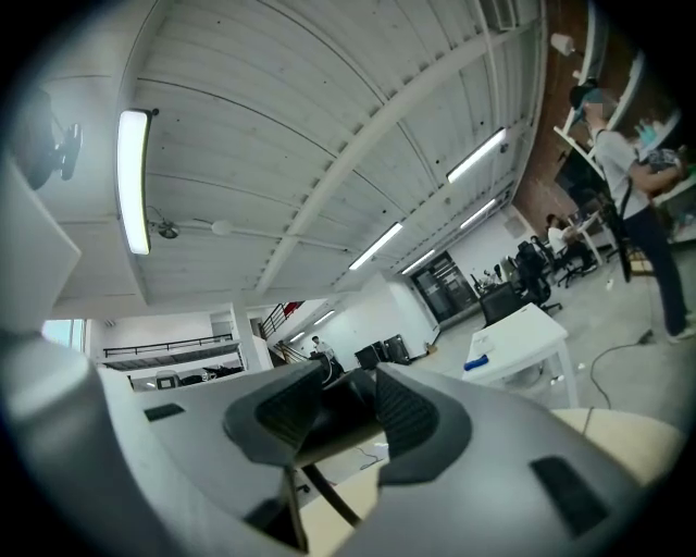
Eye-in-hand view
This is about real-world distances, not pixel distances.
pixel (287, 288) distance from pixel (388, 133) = 3.30 m
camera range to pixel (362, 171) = 1.77 m
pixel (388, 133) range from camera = 1.40 m
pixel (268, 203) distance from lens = 1.61 m
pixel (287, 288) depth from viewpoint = 3.51 m
